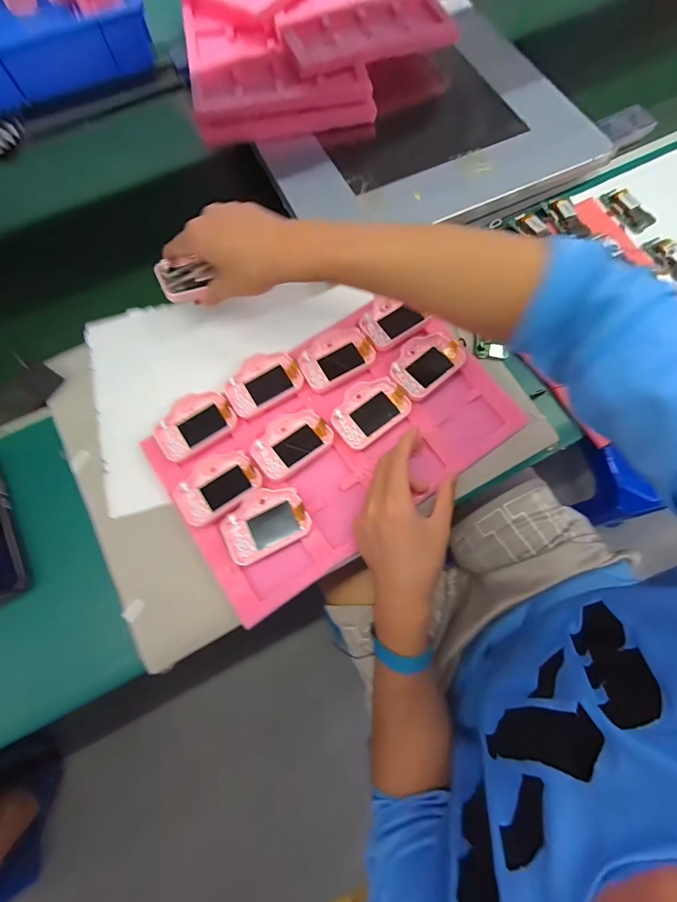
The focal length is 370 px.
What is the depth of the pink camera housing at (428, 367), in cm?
42.9
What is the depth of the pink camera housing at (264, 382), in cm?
42.4
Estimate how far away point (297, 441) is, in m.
0.399
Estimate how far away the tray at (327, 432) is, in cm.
40.9
